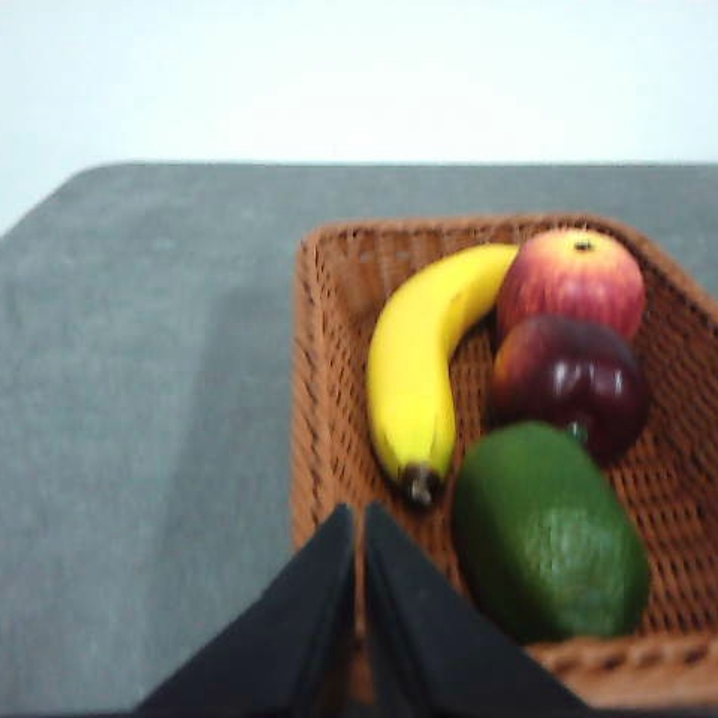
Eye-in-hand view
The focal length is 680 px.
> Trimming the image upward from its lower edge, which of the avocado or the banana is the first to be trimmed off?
the avocado
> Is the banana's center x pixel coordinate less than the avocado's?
yes
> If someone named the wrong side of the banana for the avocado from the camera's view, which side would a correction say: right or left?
right
